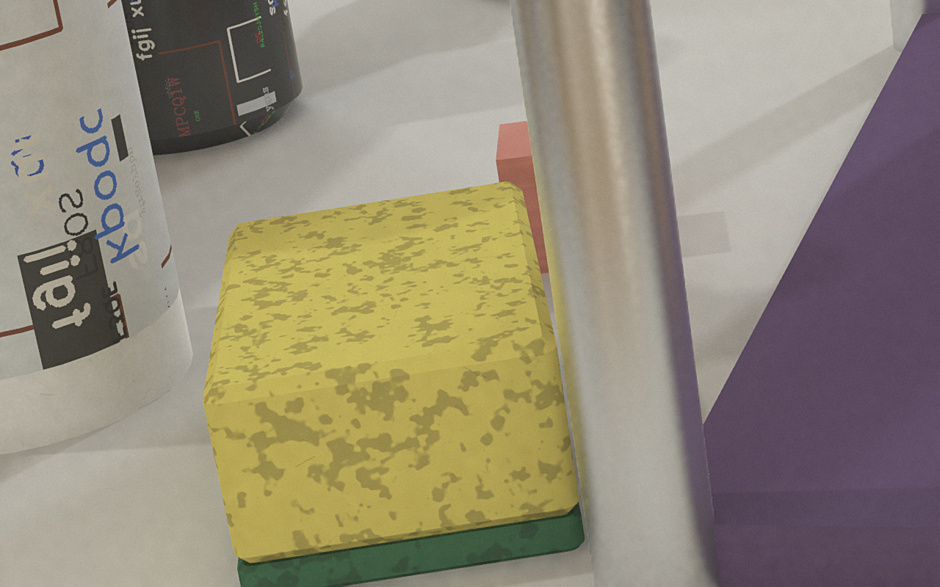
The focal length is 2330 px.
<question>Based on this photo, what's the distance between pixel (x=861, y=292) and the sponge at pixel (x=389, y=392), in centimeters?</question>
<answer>11.0 centimeters</answer>
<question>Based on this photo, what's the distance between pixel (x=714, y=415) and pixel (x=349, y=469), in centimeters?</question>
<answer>6.4 centimeters</answer>
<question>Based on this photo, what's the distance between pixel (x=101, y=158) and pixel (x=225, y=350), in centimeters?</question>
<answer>8.0 centimeters</answer>
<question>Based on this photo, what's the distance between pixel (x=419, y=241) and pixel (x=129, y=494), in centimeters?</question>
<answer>6.9 centimeters</answer>
